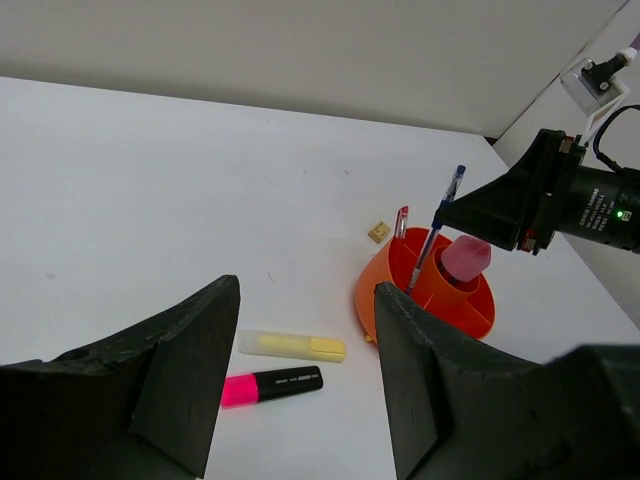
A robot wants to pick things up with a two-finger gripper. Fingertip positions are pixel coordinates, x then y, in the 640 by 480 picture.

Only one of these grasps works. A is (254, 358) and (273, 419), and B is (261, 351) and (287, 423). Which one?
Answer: A

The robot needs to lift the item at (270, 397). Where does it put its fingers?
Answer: [[268, 362], [281, 411]]

